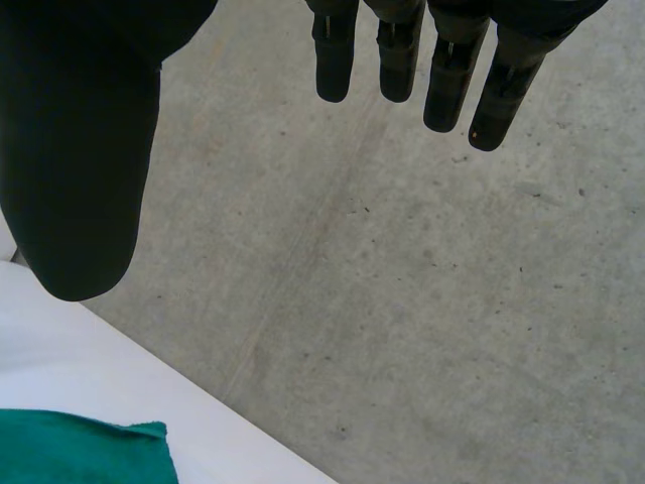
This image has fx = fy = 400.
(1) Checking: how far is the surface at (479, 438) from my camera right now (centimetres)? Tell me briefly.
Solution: Seen from the camera, the surface at (479, 438) lies at a depth of 60.7 centimetres.
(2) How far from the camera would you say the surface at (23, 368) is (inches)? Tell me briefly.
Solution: The surface at (23, 368) sits 21.5 inches from the camera.
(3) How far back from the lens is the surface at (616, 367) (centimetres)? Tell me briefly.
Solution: In this image, the depth of the surface at (616, 367) is roughly 57.6 centimetres.
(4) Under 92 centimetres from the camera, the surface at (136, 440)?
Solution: Yes
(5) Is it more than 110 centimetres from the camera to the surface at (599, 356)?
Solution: No
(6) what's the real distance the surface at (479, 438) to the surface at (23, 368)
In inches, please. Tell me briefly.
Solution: The Euclidean distance from the surface at (479, 438) to the surface at (23, 368) measures 26.4 inches.
